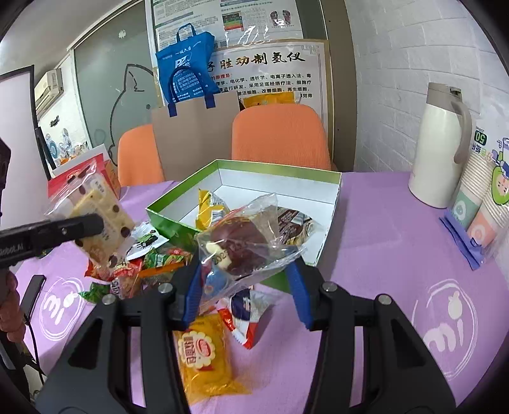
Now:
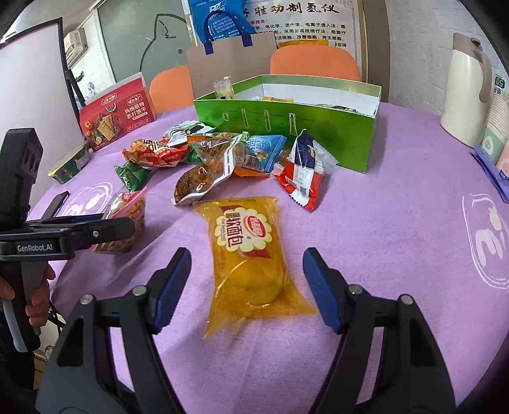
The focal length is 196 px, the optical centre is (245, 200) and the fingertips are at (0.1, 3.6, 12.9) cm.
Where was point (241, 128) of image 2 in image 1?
[191, 246]
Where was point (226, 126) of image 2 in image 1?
[178, 240]
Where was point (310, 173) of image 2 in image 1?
[246, 323]
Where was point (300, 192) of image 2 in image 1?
[239, 333]
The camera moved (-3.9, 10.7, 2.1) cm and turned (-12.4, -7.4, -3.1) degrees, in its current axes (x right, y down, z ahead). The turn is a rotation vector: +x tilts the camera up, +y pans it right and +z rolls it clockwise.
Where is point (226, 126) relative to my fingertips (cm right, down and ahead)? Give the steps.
Match in image 1: (178, 240)
Lens distortion: too large to triangulate
Estimated depth ~ 28.7 cm
Right of the camera ~ -2.9 cm
Down from the camera ~ -11.3 cm
Offset = (right, down, depth) - fingertips = (-2.9, -11.3, 28.7) - (0.1, 3.6, 12.9) = (-3.0, -14.9, 15.8) cm
Between the fingers? no
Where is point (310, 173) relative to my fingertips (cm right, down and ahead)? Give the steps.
Match in image 1: (246, 323)
Lens distortion: too large to triangulate
Estimated depth ~ 16.4 cm
Right of the camera ~ 5.7 cm
Down from the camera ~ -2.3 cm
Offset = (right, down, depth) - fingertips = (5.7, -2.3, 16.4) - (0.1, 3.6, 12.9) = (5.6, -5.9, 3.5) cm
Between the fingers? no
